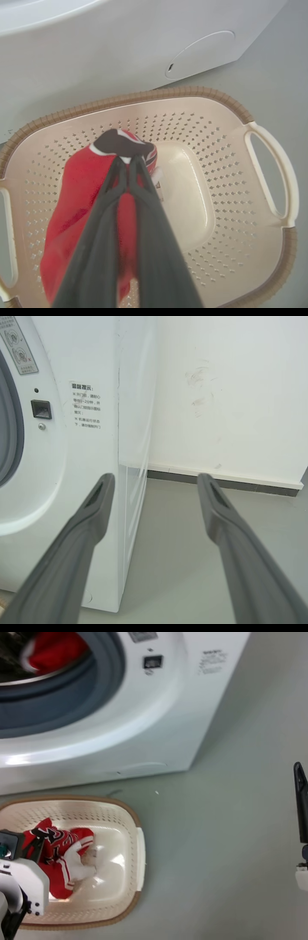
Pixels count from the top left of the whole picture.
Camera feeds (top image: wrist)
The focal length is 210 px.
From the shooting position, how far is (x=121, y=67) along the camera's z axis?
0.890ft

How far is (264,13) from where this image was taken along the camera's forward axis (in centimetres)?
27.9

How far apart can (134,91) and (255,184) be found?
0.733ft

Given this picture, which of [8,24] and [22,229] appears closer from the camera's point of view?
[8,24]

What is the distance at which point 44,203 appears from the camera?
0.972 feet

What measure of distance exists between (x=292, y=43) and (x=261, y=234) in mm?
456

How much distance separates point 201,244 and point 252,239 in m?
0.11

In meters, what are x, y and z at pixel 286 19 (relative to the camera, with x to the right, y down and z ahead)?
(0.314, -0.320, 0.504)

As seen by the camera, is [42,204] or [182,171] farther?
[182,171]

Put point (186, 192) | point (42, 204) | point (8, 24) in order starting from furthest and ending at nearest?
point (186, 192) → point (42, 204) → point (8, 24)

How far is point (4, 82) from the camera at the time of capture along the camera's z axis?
212 millimetres

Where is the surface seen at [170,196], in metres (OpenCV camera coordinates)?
(0.028, 0.075, 0.374)

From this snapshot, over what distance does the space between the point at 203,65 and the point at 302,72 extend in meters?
0.27

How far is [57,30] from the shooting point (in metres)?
0.18

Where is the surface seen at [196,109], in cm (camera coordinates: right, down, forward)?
(5.4, -5.8, 27.8)

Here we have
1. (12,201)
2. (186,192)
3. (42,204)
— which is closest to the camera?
(12,201)

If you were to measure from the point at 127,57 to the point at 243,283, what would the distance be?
0.29 metres

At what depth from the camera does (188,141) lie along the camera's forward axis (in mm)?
355

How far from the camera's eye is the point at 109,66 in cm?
26.0

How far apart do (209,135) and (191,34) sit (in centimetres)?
13.6

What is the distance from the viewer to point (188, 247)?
0.35m

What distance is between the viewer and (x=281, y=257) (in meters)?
0.22

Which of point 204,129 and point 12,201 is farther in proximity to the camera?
point 204,129
